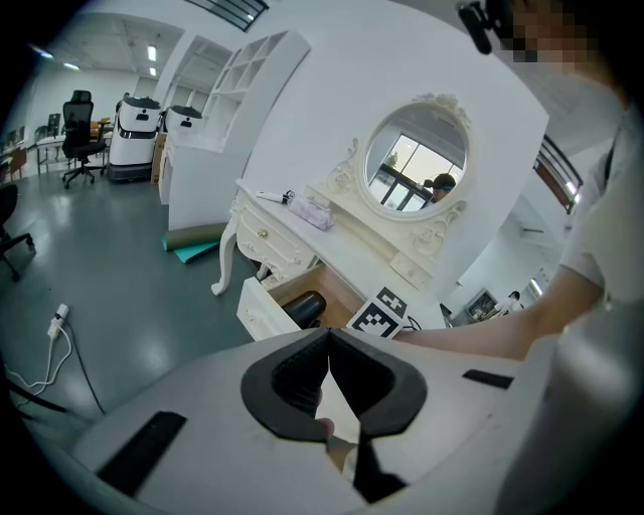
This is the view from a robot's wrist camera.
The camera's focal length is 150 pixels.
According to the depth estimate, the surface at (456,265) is 56.9 centimeters from the camera.
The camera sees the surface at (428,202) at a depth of 59.6 centimeters.
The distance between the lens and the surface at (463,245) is 54.1 centimeters.
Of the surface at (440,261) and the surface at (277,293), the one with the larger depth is the surface at (440,261).
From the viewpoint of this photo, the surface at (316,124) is 76.1 centimeters away.
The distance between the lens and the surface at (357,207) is 72.1 centimeters.
